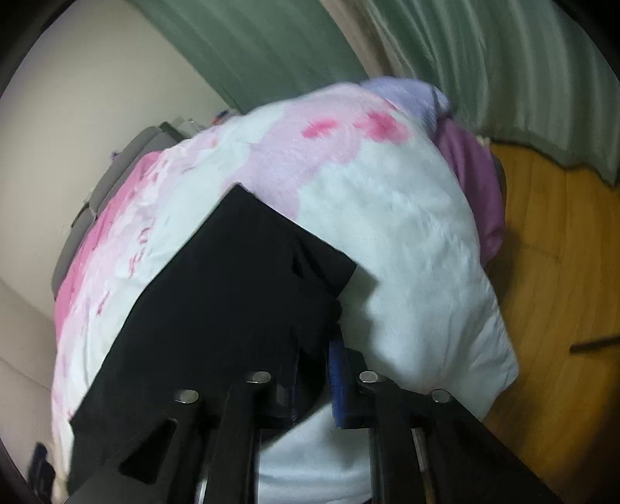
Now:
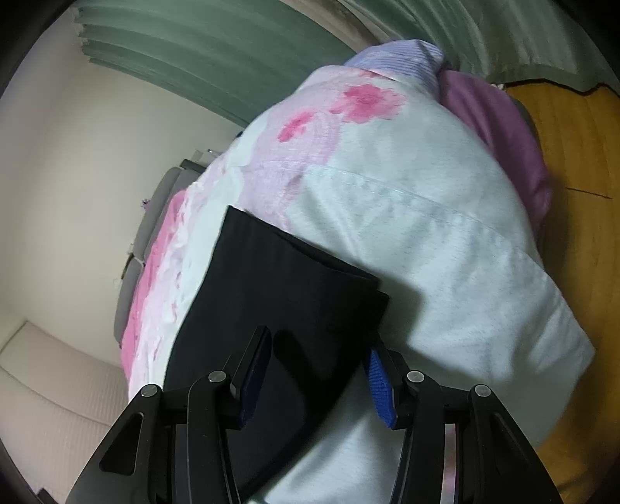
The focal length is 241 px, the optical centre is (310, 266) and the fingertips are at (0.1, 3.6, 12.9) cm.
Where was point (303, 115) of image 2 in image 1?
[329, 121]
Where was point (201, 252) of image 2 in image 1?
[185, 212]
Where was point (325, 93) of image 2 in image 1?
[350, 108]
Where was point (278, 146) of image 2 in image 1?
[301, 139]
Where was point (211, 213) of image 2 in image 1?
[206, 178]
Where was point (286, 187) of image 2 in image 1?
[303, 173]
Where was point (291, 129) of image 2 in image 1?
[316, 129]
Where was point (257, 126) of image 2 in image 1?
[271, 113]
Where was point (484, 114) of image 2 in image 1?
[464, 163]
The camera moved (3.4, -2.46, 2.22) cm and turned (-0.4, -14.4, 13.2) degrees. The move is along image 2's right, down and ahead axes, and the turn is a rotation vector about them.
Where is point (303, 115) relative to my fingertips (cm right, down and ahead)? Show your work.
In image 1: (329, 121)
Lens distortion: large, but it has little effect on this depth
Without the rotation = (329, 121) rotated by (0.4, 14.4, -13.2) degrees = (356, 106)
Parallax in x = 356 − 303 = 53 px
Pixels from centre = 356 − 310 = 46 px
Depth = (focal length × move right − pixels from centre × move ahead) ÷ parallax = (241 × 3.4 − 46 × 2.22) ÷ 53 = (819.4 − 102.12) ÷ 53 = 717.28 ÷ 53 = 13.5 cm
Right of the camera ≈ -0.4 cm
Down from the camera ≈ -9.9 cm
Offset = (right, down, depth) − fingertips = (-0.4, -9.9, 13.5) − (0.1, 3.6, 12.9) = (-0.5, -13.5, 0.6) cm
Is that point where the fingertips would close? no
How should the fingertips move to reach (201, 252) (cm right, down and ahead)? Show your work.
In image 1: (185, 212)
Lens distortion: too large to triangulate
Estimated depth ≈ 25.6 cm
Right of the camera ≈ -12.5 cm
Down from the camera ≈ -1.5 cm
Offset = (right, down, depth) − fingertips = (-12.5, -1.5, 25.6) − (0.1, 3.6, 12.9) = (-12.6, -5.1, 12.7) cm
Is that point where the fingertips would close? no
